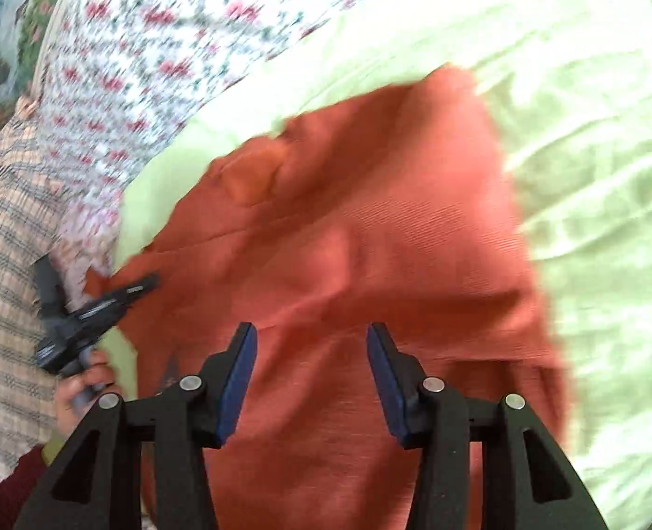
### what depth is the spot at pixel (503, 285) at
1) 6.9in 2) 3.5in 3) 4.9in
3)

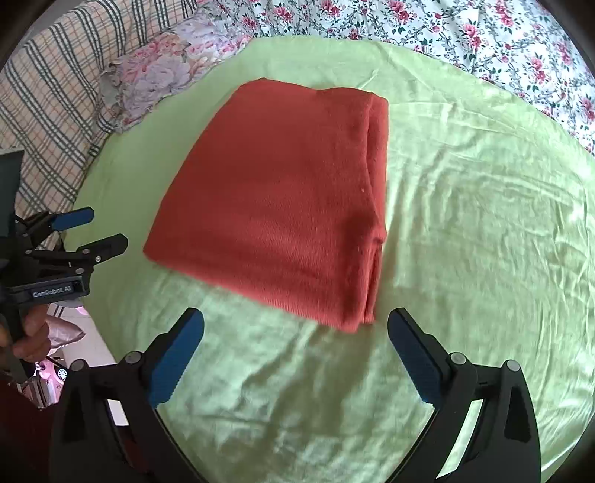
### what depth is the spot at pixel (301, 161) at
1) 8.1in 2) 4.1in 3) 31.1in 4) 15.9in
1)

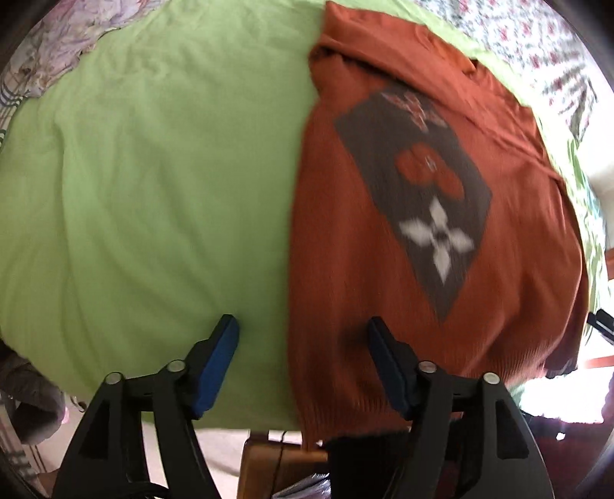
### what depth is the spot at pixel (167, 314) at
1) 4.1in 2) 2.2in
1)

